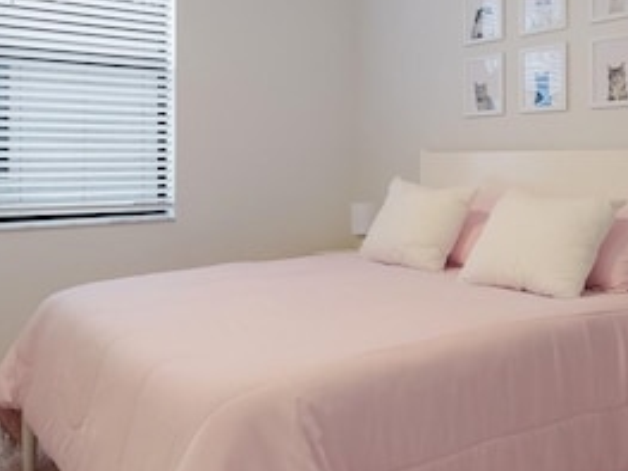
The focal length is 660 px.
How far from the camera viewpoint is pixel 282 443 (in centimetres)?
138

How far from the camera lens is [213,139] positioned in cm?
345

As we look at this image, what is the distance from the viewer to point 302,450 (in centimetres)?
139

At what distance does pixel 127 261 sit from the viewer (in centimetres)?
326

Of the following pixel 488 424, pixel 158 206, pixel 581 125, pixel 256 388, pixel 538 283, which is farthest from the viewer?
pixel 158 206

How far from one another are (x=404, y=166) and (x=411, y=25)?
2.58 feet

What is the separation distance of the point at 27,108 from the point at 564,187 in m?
2.42

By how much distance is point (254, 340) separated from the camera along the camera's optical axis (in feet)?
5.60

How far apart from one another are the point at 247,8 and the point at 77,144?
1.18 m

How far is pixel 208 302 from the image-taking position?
2104mm

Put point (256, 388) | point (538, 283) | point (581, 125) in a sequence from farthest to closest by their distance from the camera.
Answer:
point (581, 125) > point (538, 283) > point (256, 388)

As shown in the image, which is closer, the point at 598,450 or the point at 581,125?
the point at 598,450

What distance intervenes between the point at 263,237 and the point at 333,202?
52cm

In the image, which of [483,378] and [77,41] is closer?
[483,378]

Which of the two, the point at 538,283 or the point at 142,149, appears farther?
the point at 142,149

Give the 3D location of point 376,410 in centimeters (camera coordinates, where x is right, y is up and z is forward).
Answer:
(13, -38, 152)

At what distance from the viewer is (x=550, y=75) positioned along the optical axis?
2.93 m

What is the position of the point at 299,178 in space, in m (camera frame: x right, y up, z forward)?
(-0.09, 0.35, 3.80)

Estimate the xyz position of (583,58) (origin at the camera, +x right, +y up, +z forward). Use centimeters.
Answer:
(115, 77, 281)

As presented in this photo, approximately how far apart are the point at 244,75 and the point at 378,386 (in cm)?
239

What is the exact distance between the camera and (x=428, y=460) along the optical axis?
1602 mm

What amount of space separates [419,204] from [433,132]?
0.75m

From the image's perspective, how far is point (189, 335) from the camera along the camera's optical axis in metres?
1.75
